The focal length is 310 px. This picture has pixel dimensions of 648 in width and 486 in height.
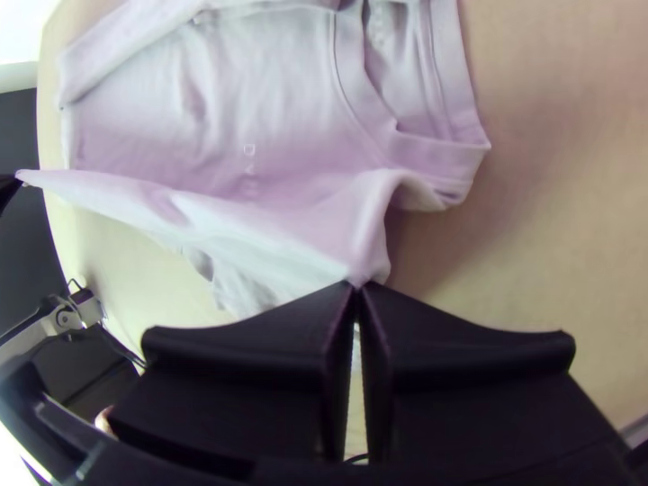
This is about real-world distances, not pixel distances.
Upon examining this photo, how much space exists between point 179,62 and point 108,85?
6.25 inches

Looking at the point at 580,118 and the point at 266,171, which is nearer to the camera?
the point at 580,118

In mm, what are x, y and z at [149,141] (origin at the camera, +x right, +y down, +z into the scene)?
(-172, -91, 254)

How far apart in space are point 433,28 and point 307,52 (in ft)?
0.272

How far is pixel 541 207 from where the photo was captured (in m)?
0.152

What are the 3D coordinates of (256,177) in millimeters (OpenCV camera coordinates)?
(-48, -45, 213)

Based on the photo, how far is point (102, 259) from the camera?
1.440ft

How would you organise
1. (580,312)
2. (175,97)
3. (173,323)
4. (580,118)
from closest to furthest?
(580,118), (580,312), (175,97), (173,323)

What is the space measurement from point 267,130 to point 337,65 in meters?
0.064

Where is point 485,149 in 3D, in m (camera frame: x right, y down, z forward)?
(0.092, -0.052, 0.154)

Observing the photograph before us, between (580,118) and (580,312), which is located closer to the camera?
(580,118)

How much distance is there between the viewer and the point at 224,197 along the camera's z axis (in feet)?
0.752

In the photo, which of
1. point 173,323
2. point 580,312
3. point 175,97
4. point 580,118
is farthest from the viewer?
point 173,323

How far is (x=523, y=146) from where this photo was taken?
14.5 cm

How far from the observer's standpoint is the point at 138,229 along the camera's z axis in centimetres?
33.8

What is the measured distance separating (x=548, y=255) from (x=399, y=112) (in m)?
0.133

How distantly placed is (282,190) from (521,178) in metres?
0.153

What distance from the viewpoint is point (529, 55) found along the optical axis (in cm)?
12.2

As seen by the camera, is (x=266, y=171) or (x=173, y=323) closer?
(x=266, y=171)

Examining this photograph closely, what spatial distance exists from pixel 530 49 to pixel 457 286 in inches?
6.32

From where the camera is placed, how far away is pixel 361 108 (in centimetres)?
17.1

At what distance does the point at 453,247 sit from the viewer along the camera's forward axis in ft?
0.613

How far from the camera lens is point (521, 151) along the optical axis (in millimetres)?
147
